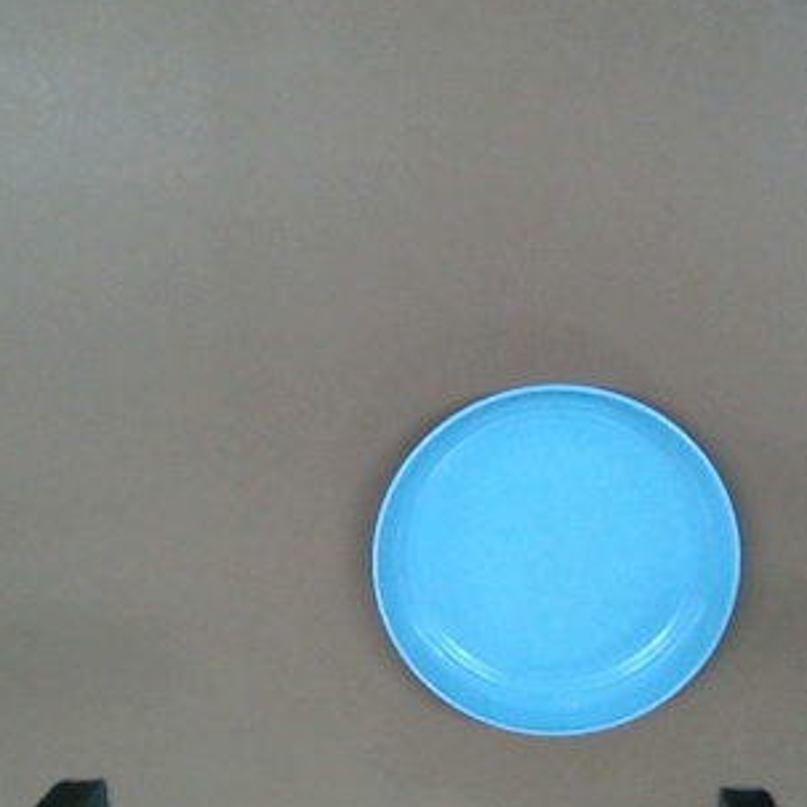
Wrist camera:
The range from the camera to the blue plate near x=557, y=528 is 57 centimeters.
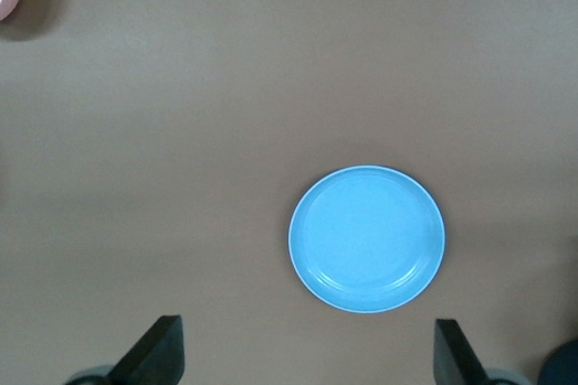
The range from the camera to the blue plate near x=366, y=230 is 56 centimeters.
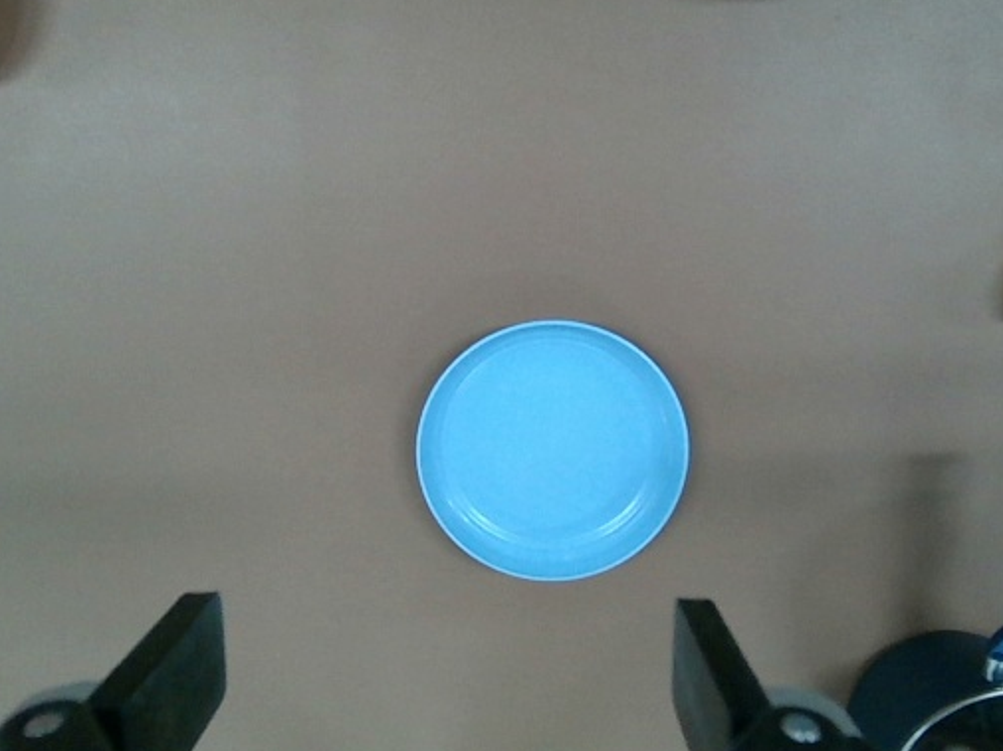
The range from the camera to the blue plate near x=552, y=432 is 57 centimeters.
